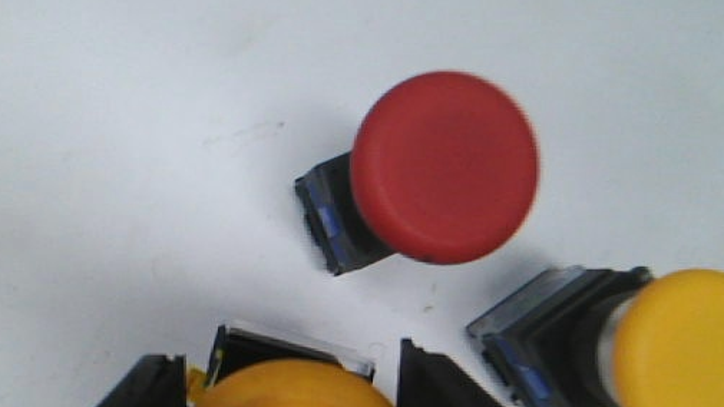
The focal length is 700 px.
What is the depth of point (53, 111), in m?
0.20
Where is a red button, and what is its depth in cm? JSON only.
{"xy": [446, 146], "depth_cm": 13.2}
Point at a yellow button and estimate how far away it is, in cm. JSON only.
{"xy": [681, 336], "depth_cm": 13.8}
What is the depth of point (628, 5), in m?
0.23
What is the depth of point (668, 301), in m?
0.14
